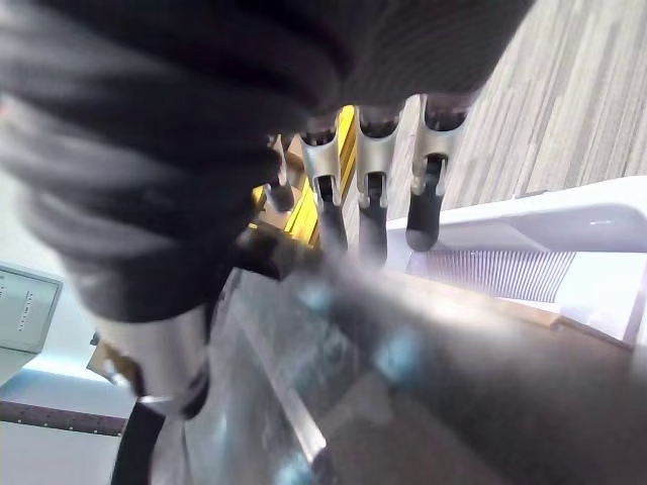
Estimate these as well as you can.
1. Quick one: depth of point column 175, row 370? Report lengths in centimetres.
8.1
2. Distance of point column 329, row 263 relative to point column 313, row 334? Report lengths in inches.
1.5
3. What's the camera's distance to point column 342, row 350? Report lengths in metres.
0.118
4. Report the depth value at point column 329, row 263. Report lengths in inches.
5.9
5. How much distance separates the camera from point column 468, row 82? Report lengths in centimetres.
8.2
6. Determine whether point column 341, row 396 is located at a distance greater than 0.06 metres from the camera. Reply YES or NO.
YES.
